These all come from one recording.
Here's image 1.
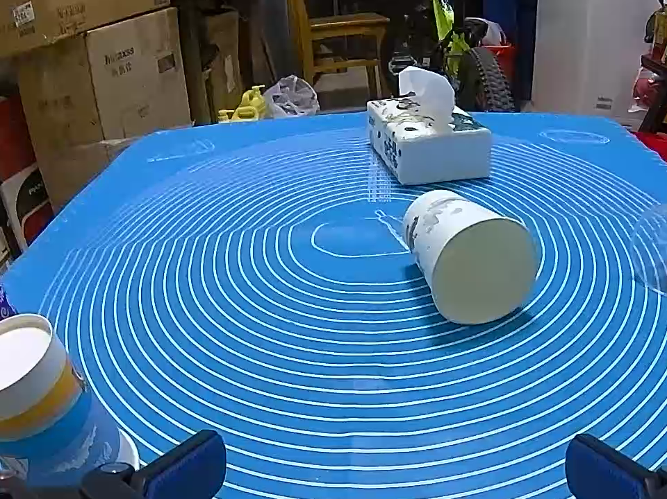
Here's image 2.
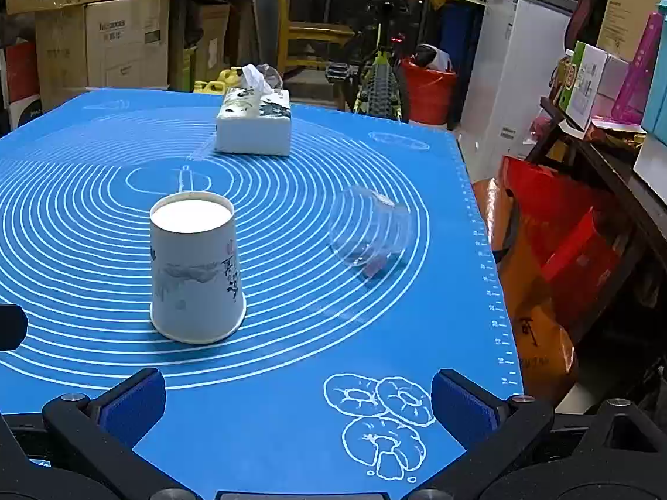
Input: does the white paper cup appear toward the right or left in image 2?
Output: left
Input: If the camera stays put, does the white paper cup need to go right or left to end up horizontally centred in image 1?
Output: left
